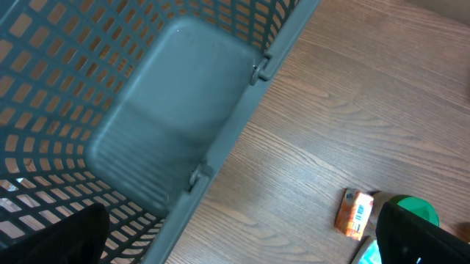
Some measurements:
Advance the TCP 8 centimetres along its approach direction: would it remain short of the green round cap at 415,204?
Yep
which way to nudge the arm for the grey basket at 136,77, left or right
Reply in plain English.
The side of the gripper that the grey basket at 136,77 is on is the left.
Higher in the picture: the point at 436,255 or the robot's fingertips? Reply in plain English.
The robot's fingertips are higher in the picture.
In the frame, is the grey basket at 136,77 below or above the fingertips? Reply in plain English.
In the frame, the grey basket at 136,77 is above the fingertips.
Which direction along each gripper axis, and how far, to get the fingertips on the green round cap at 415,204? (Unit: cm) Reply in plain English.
Measured from the fingertips in gripper coordinates, the green round cap at 415,204 lies 26.5 centimetres right, 17.7 centimetres down and 19.7 centimetres forward.
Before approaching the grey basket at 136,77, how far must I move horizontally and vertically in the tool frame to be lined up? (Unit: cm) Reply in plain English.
The alignment correction needed for the grey basket at 136,77 in the end effector's frame is 19.6 centimetres left and 3.5 centimetres down.
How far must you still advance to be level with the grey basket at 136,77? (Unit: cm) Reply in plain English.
The approach depth from the fingertips to the grey basket at 136,77 is about 39.5 centimetres.
